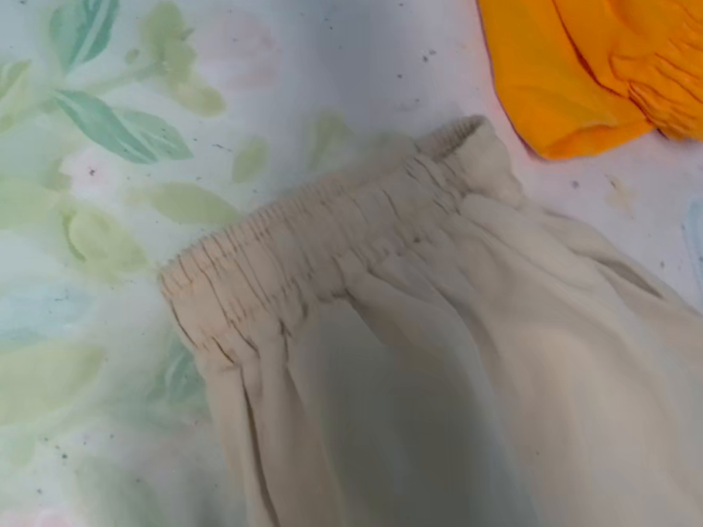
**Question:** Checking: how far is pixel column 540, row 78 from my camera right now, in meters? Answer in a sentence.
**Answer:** Pixel column 540, row 78 is at a depth of 0.296 m.

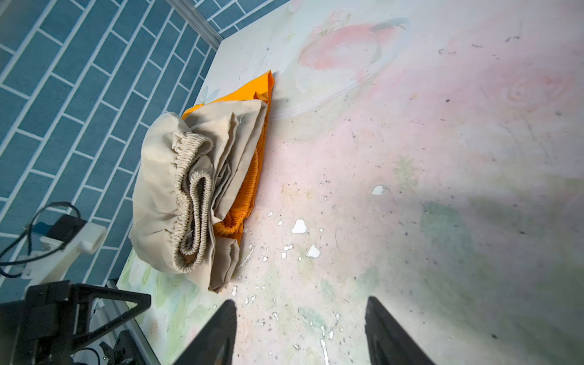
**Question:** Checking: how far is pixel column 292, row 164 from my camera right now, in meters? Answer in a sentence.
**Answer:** Pixel column 292, row 164 is at a depth of 0.296 m.

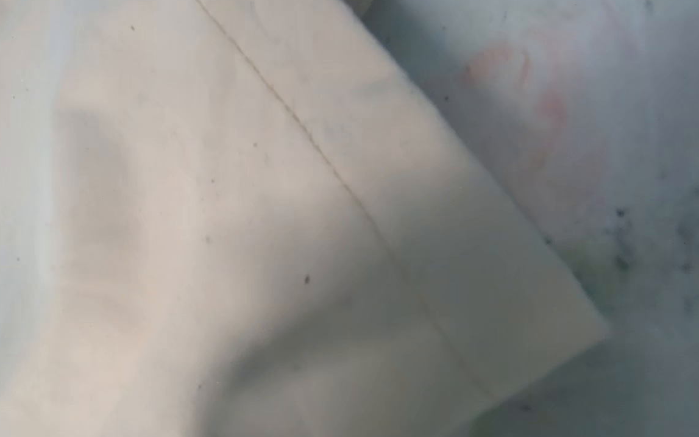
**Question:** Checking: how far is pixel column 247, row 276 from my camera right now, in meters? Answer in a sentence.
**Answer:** Pixel column 247, row 276 is at a depth of 0.107 m.

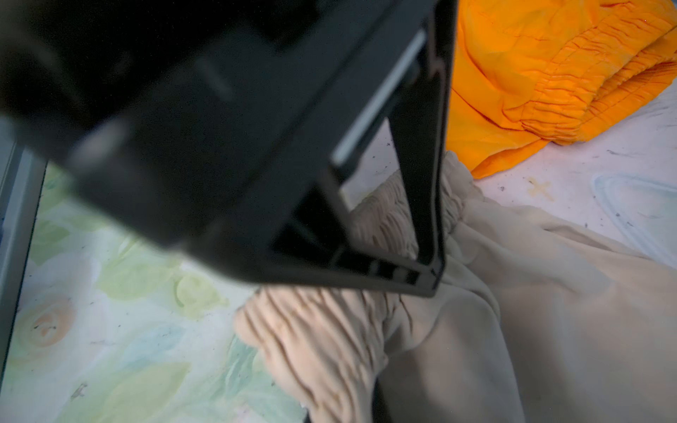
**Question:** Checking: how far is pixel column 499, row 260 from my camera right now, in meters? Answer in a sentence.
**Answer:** Pixel column 499, row 260 is at a depth of 0.146 m.

